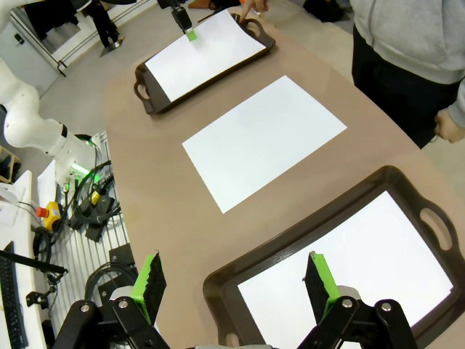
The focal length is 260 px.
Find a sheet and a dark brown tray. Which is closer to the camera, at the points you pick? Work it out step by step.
Sheet: pixel (275, 129), depth ≈ 53.0 cm
Dark brown tray: pixel (227, 305), depth ≈ 40.0 cm
Compare the depths: 40.0 < 53.0
Closer to the camera: dark brown tray
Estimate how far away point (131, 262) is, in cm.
64.8
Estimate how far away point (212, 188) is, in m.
0.513
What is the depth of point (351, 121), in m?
0.484
